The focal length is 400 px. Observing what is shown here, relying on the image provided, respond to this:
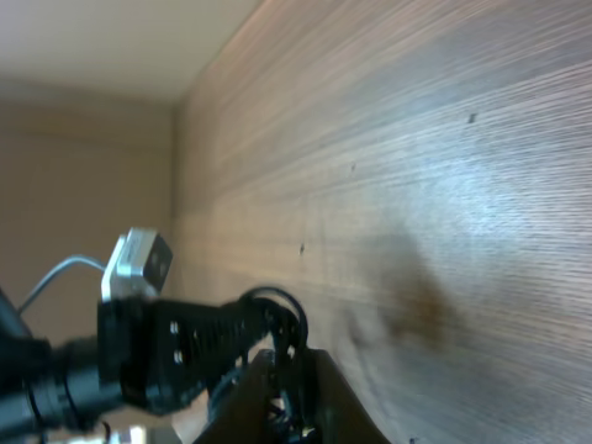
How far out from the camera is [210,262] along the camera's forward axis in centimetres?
73.6

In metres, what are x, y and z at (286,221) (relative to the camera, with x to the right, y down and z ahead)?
(-0.011, -0.001, 0.486)

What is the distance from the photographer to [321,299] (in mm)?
420

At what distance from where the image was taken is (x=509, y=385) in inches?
9.55

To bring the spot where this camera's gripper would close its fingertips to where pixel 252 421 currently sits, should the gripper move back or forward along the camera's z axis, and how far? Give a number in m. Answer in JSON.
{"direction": "back", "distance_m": 0.032}

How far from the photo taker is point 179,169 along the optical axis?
0.940m

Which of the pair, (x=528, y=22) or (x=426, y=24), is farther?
(x=426, y=24)

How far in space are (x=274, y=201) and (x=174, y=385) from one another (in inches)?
11.53

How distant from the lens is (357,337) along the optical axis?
369mm

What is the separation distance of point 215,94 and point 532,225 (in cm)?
61.2

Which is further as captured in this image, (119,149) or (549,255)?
(119,149)

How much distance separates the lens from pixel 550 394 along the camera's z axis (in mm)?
222

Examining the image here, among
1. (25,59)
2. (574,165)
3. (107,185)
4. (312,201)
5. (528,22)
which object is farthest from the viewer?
(107,185)

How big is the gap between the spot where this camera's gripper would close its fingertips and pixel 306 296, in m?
0.354

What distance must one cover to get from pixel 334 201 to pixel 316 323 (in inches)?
5.22

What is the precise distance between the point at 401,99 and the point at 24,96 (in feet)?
2.847

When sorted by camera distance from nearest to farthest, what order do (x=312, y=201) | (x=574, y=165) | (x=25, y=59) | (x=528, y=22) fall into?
(x=574, y=165)
(x=528, y=22)
(x=312, y=201)
(x=25, y=59)

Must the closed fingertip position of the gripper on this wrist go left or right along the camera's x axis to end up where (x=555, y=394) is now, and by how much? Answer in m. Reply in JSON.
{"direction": "right", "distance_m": 0.144}

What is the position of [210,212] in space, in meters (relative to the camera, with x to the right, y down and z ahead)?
(-0.158, -0.017, 0.737)

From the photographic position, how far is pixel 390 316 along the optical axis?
0.331m

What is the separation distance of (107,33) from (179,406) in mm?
622

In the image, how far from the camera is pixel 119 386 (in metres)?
0.250

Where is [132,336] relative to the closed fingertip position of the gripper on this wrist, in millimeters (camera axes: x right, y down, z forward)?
(-105, 39, 162)

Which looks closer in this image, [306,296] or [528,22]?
[528,22]

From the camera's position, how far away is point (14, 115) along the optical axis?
839 millimetres

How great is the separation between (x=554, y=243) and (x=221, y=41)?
2.011 ft

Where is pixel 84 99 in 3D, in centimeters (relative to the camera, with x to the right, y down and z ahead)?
(-48.0, -27.8, 89.9)
